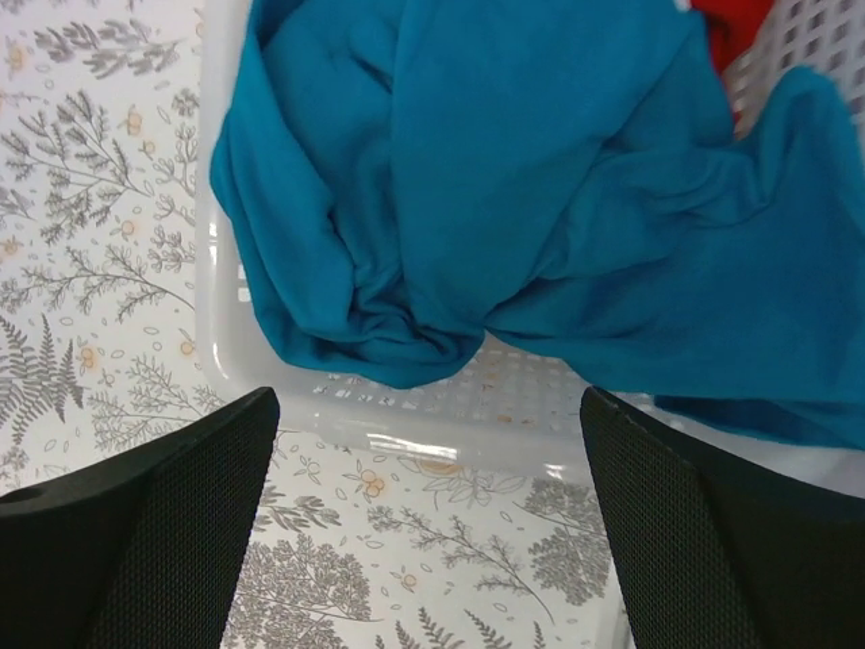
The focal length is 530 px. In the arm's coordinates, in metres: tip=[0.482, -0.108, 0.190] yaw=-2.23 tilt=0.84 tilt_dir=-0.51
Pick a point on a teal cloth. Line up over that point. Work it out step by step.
Teal cloth: at (439, 172)
Spot straight below the gripper: (468, 360)
Gap right in the image ≈ -0.007 m
Gap up in the image ≈ 0.078 m
Image right, in the arm's axes = (cos(yaw), sin(yaw)) = (cos(-2.23), sin(-2.23)) = (-0.612, -0.790)
Image up, in the arm's axes = (-sin(yaw), cos(yaw)) = (0.790, -0.612)
Move = gap right × image right + gap up × image up = -0.007 × (-0.612, -0.790) + 0.078 × (0.790, -0.612) = (0.066, -0.042) m
New position = tip + move = (0.482, -0.108) + (0.066, -0.042) = (0.548, -0.150) m
Length of the move = √(0.066² + (-0.042)²) = 0.078 m
Lined up before moving (within 0.02 m)? 0.078 ≥ 0.02, so no
